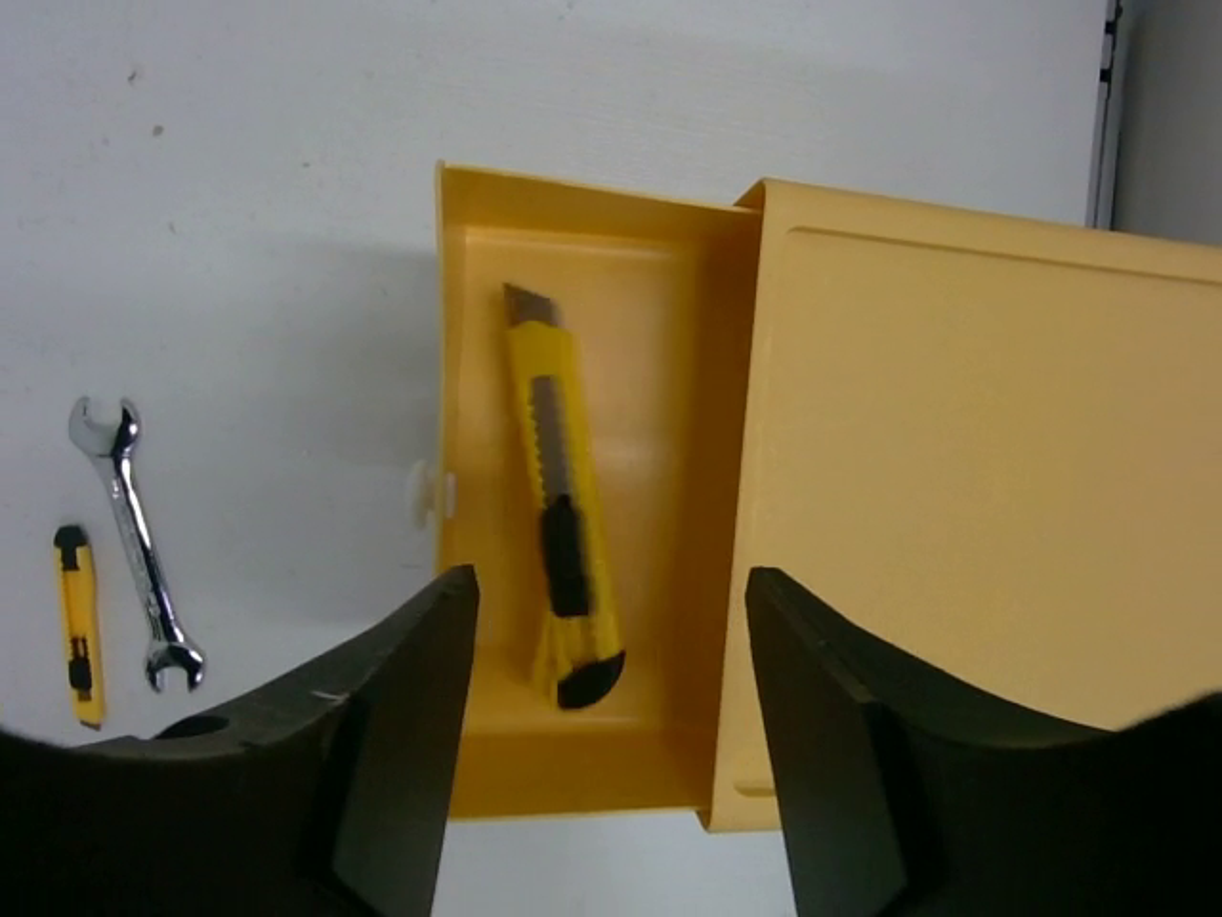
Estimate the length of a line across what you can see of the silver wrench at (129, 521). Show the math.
Physical span: about 12.7 cm
Opposite edges: (104, 427), (168, 665)
Span in the image = sqrt((168 - 104)^2 + (665 - 427)^2) = 246 px
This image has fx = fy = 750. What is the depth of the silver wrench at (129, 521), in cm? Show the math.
Distance from the camera = focal length * physical span / span in the image = 750 * 12.7 / 246 = 38.7 cm
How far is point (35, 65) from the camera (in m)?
0.36
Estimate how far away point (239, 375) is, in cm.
38.6
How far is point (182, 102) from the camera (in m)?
0.37
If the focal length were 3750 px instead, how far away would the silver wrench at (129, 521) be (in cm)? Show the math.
Distance from the camera = focal length * physical span / span in the image = 3750 * 12.7 / 246 = 193.6 cm
